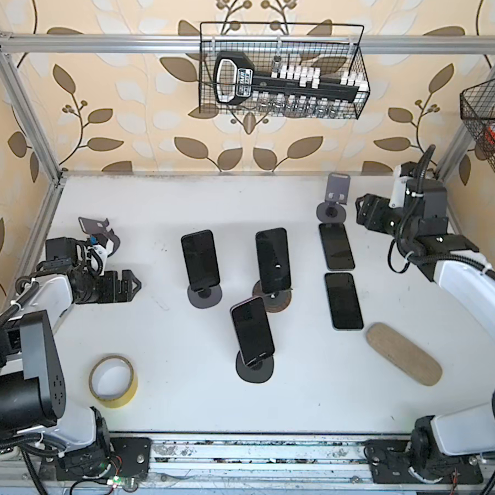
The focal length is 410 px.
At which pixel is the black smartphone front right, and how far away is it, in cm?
(337, 248), 105.8 cm
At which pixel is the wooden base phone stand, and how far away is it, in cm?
(276, 302), 96.4 cm
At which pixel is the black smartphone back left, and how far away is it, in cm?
(203, 261), 91.1 cm
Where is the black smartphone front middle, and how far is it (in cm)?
(252, 326), 78.9 cm
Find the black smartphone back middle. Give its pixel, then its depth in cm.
(270, 243), 88.0 cm
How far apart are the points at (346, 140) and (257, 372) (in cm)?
68.9
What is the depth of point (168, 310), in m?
0.957
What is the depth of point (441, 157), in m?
1.206
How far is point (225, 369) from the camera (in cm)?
86.5
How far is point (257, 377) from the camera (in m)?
0.851
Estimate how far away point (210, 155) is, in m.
1.213
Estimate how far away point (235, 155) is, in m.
1.211
